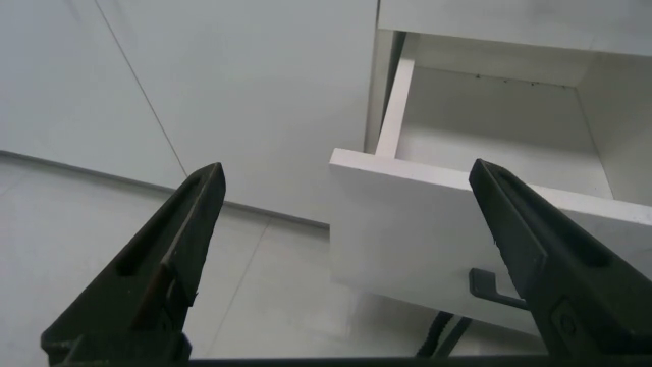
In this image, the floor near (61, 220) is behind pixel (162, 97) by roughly 24 centimetres.
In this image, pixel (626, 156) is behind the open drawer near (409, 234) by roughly 13 centimetres.
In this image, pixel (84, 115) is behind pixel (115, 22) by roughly 17 centimetres.
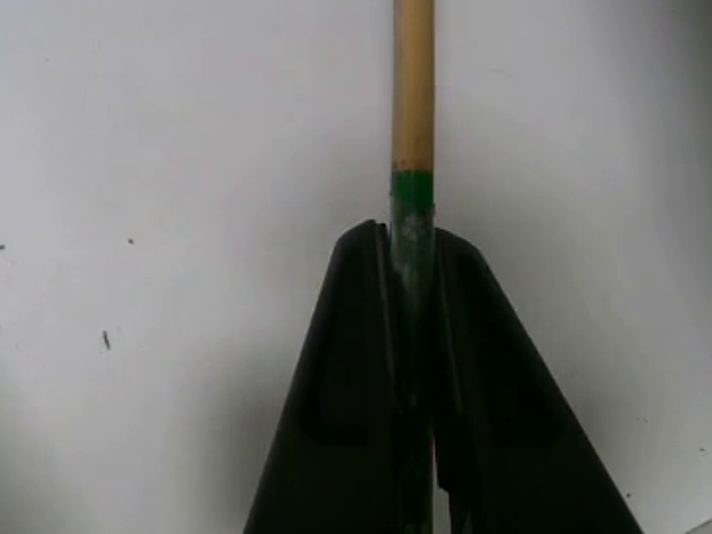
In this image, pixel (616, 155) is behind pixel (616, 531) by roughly 10 centimetres.
